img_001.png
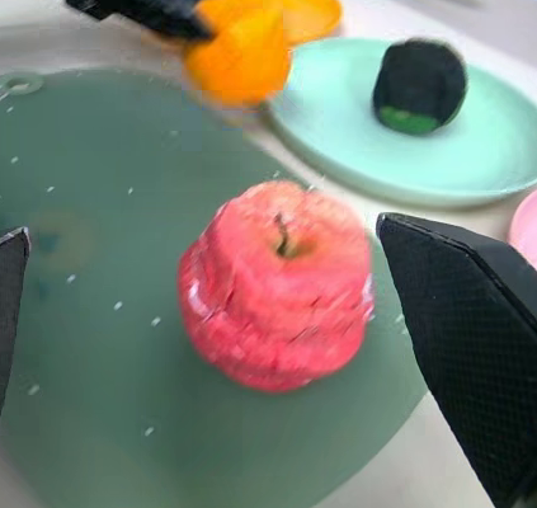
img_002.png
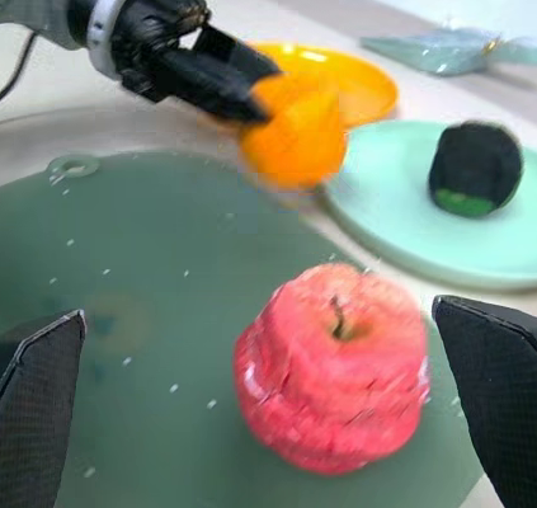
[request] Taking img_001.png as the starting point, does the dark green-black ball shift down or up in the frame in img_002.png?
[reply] Down.
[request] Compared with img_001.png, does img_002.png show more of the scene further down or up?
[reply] Up.
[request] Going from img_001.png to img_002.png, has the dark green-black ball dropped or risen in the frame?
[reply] Dropped.
